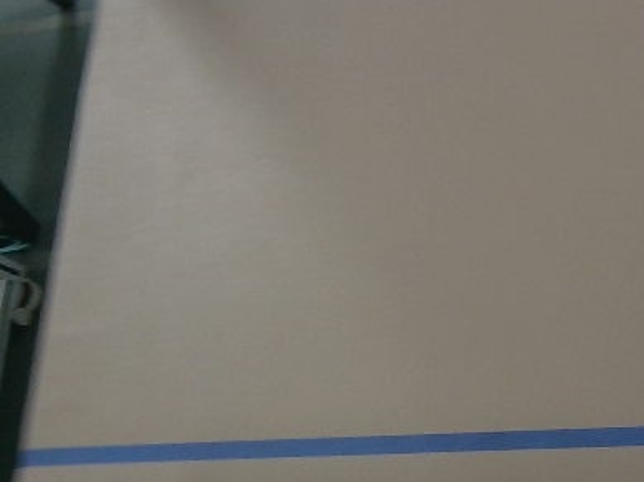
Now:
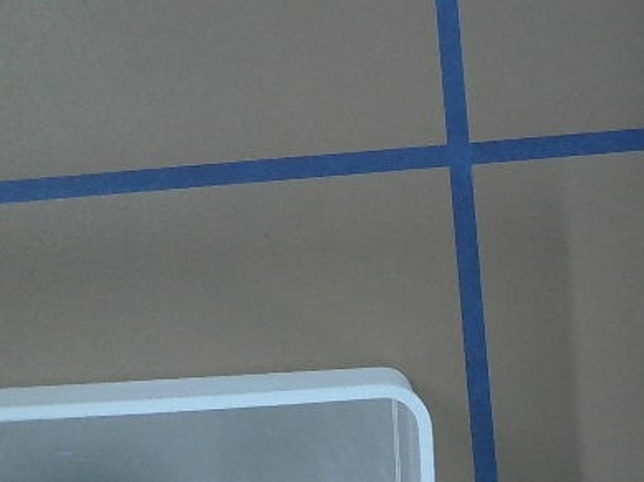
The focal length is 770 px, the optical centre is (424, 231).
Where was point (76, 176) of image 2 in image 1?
[394, 436]
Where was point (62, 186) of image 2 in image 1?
[382, 444]
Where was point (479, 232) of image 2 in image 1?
out of view
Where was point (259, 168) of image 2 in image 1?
[544, 437]
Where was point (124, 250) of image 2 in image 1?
out of view
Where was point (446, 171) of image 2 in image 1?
out of view
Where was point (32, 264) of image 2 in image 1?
out of view
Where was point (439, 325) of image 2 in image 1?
out of view
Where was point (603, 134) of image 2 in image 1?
out of view
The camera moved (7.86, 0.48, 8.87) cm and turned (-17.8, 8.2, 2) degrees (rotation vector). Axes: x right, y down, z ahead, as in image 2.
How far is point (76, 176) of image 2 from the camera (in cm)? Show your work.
Match in image 1: (394, 436)
Lens distortion: small
With the camera's turn undone = (394, 436) rotated by (17.8, -8.2, -2) degrees = (287, 196)
Shift in x = 287 - 76 = 211 px
Pixels from centre = 287 - 424 = -137 px
Depth = (focal length · move right - pixels from centre · move ahead) / shift = (770 · 7.86 - (-137) · 8.87) / 211 = (6052.2 - (-1215.19)) / 211 = 7267.39 / 211 = 34.4 cm
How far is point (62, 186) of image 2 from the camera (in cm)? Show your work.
Match in image 1: (382, 444)
Lens distortion: small
With the camera's turn undone = (382, 444) rotated by (17.8, -8.2, -2) degrees = (276, 204)
Shift in x = 276 - 62 = 214 px
Pixels from centre = 276 - 424 = -148 px
Depth = (focal length · move right - pixels from centre · move ahead) / shift = (770 · 7.86 - (-148) · 8.87) / 214 = (6052.2 - (-1312.76)) / 214 = 7364.96 / 214 = 34.4 cm
